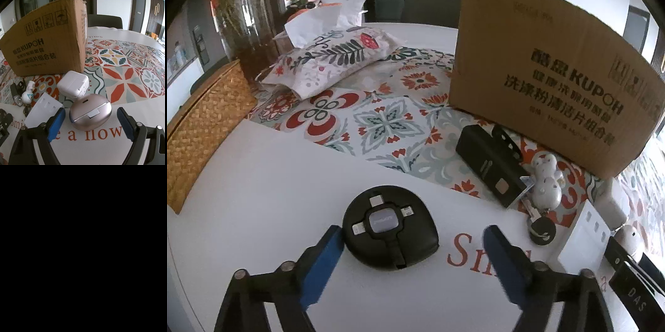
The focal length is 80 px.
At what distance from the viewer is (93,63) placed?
192mm

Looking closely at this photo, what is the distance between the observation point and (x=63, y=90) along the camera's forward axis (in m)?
0.12

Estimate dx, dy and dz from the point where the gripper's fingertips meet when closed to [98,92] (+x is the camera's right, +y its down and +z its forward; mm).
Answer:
(15, -26, 14)

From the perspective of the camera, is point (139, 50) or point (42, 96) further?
point (139, 50)

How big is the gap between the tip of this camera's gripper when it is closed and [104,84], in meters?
0.05

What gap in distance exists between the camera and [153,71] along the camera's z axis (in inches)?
6.37

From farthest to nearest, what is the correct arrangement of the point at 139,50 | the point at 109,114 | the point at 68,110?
the point at 139,50 → the point at 68,110 → the point at 109,114

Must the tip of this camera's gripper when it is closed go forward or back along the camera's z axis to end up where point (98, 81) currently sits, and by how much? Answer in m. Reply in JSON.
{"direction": "forward", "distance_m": 0.029}

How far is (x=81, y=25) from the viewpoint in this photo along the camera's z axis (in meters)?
0.11

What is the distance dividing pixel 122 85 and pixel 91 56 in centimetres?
12.0

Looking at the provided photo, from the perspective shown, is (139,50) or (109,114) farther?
(139,50)

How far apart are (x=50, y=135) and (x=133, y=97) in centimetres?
14.7

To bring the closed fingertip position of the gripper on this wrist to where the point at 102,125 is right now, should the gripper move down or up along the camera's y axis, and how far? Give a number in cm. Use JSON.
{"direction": "down", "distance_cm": 2.1}

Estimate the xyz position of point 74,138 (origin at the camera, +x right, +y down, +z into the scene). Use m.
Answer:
(-0.015, 0.082, 0.096)

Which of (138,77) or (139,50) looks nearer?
(138,77)

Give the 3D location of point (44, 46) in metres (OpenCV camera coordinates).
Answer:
(-0.069, -0.064, 0.117)

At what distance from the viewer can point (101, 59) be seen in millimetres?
202

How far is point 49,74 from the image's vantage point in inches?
7.26

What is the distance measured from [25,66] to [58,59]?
4.11 inches

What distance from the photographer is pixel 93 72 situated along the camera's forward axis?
0.17m

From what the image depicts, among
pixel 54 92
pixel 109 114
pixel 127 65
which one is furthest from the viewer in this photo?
pixel 127 65

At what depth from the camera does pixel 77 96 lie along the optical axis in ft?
0.39

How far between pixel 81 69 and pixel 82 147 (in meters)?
0.14

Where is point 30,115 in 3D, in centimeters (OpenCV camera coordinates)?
(-9.4, 5.5, 10.6)

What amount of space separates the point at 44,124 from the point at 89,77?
125mm

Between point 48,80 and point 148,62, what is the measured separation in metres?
0.30

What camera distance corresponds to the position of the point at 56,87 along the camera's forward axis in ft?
0.52
